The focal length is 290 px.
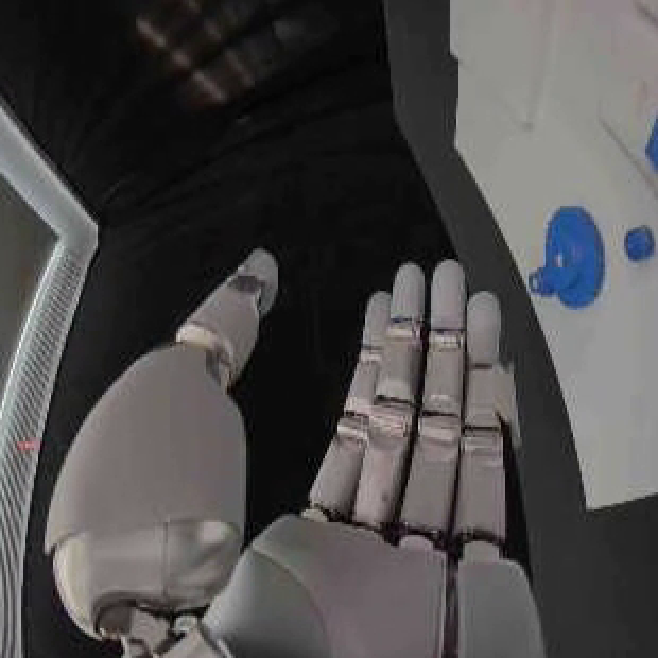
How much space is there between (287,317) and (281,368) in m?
0.119

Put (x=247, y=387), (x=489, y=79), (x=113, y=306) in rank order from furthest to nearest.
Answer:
1. (x=113, y=306)
2. (x=247, y=387)
3. (x=489, y=79)

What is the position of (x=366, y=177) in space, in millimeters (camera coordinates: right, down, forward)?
(128, -400, 907)

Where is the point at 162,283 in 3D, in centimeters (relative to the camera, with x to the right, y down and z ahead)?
(-62.4, -14.7, 96.5)

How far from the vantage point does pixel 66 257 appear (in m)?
1.041

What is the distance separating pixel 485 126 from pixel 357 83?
94.9 centimetres

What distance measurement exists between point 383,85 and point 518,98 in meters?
1.003

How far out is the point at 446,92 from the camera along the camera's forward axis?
1.036ft

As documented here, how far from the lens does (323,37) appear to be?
2.856 feet

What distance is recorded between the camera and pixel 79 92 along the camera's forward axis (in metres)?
0.758

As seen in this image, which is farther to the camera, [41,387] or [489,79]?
[41,387]

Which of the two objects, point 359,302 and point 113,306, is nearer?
point 359,302

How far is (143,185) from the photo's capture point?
1161mm

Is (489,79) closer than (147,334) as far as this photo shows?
Yes

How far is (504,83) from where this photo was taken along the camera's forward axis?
210 millimetres

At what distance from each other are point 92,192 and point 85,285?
393 mm

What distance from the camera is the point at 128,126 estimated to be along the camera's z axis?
94.1 centimetres

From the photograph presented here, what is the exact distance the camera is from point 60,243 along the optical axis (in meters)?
1.002

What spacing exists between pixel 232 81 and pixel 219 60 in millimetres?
87

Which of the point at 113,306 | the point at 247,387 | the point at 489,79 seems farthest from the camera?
the point at 113,306

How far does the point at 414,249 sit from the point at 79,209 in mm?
1585

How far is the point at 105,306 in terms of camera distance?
1.021 metres

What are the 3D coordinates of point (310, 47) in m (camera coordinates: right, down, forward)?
(-0.042, -0.846, 0.896)
